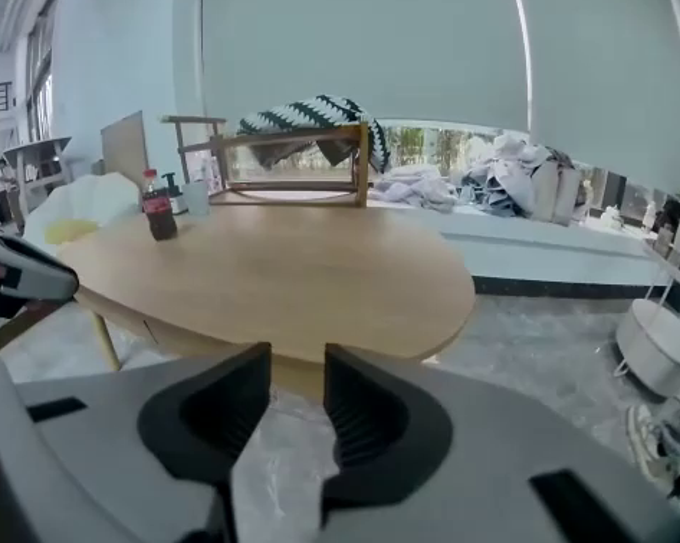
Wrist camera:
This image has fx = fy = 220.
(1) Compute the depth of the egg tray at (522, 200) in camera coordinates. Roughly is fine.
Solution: I don't see an egg tray.
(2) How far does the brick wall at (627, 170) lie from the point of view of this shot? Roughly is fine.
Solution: There isn't a brick wall in this view.
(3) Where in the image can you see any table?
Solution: (275, 272)
